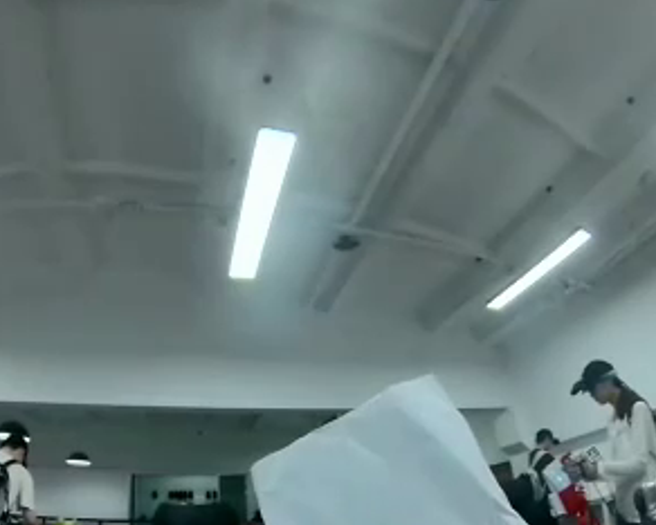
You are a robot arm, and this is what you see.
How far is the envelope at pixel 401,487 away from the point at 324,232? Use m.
3.32 m
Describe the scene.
The camera looks up toward the ceiling of a large indoor room with long, bright light fixtures. A pale, paper-like object sticks up at the bottom of the view. A few people wearing caps are visible near the lower edges.
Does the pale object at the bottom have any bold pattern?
No, its surface looks plain, with only faint shading.
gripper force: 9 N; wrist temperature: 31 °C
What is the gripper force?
9 N
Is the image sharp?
No, it looks soft and somewhat blurry, with glare around the ceiling lights.
